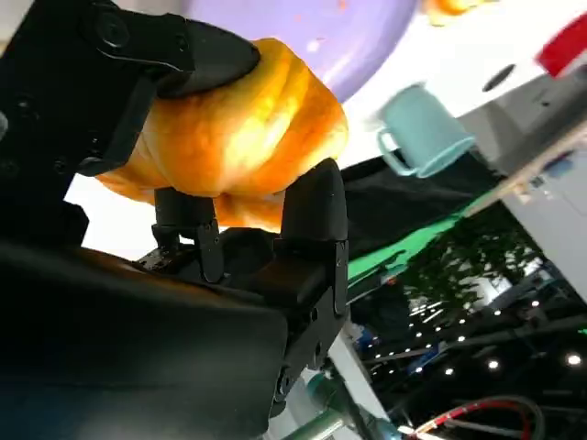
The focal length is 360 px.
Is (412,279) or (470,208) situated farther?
(412,279)

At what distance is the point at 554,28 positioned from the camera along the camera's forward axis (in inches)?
20.38

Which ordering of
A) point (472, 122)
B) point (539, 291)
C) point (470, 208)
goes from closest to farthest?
point (470, 208)
point (472, 122)
point (539, 291)

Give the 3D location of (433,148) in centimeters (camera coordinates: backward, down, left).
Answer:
(-41.7, -8.8, -16.2)

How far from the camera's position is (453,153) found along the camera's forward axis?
45.0 cm

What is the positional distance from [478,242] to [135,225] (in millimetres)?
3908

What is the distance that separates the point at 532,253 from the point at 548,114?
2552 mm

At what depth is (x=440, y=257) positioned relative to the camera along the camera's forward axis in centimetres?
382.8

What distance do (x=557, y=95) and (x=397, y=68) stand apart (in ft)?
5.024

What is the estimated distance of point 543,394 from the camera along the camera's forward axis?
12.573ft

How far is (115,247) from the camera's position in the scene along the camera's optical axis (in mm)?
386

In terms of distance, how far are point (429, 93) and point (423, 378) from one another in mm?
5249

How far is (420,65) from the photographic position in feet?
1.321

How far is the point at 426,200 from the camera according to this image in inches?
38.43

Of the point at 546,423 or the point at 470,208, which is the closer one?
the point at 470,208

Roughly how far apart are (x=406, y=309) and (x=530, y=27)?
3278 millimetres

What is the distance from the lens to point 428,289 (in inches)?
151.85

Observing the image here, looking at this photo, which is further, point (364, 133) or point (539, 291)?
point (539, 291)

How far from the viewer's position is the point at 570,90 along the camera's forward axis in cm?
144.7

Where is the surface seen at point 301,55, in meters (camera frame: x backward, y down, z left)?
(-0.279, -0.132, -0.006)

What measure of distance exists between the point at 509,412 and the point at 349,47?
5.002 m

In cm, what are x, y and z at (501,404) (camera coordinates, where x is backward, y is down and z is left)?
(-411.9, 210.3, -239.8)

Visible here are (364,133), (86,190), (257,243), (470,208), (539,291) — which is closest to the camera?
(86,190)
